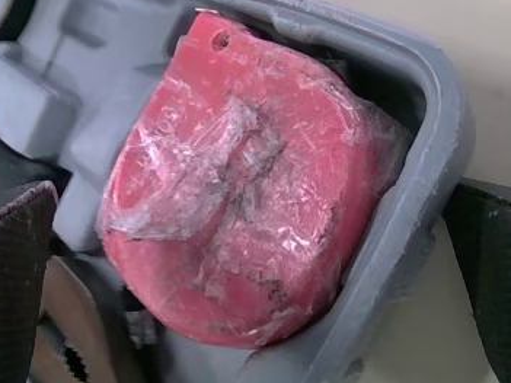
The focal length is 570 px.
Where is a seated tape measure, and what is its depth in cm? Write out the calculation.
Pixel: (239, 181)
Edges: (171, 330), (313, 59)
Span in pixels = sqrt((313 - 171)**2 + (330 - 59)**2) = 306 px
Physical span ~ 5.3 cm
Depth = focal length * physical span / span in pixels = 570 * 5.3 / 306 = 9.9 cm
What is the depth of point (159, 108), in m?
0.113
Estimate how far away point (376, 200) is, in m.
0.087
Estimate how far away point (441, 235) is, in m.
0.095
